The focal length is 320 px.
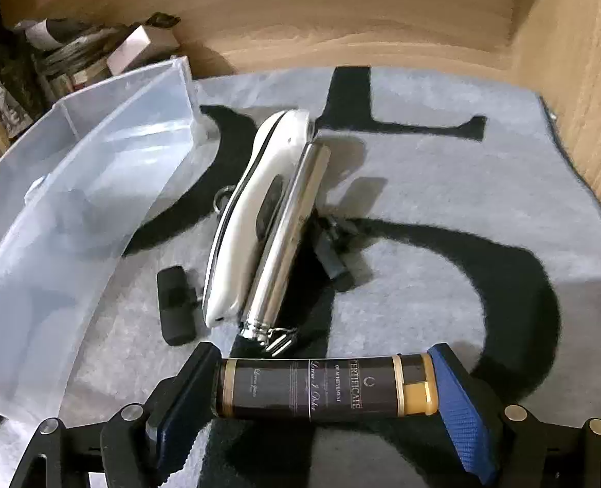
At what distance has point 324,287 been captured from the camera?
0.145 metres

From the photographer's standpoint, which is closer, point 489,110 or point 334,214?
point 334,214

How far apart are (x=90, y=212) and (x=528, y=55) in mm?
416

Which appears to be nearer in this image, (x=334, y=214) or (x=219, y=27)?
(x=334, y=214)

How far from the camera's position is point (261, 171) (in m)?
0.161

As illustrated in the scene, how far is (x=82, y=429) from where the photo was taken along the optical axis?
63mm

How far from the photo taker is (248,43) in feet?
1.166

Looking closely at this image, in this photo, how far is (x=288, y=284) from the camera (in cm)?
14.8

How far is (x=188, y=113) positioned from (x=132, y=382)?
0.667ft

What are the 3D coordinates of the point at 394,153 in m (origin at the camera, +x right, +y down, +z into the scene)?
(0.065, -0.065, 0.212)

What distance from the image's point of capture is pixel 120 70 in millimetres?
316

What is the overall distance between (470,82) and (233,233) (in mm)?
279

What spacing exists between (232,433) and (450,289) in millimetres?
114

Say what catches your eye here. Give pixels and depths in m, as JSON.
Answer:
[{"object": "chrome tube", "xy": [287, 241], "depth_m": 0.140}, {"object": "dark brown cylinder", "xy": [325, 389], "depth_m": 0.097}, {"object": "small black block", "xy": [175, 305], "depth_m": 0.145}, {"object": "grey felt mat", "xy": [459, 216], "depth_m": 0.166}]

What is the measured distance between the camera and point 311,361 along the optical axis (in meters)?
0.106

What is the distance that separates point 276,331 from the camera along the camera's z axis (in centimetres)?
12.7

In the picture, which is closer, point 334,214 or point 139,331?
point 139,331

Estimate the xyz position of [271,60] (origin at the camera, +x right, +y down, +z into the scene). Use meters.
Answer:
(-0.041, -0.244, 0.370)
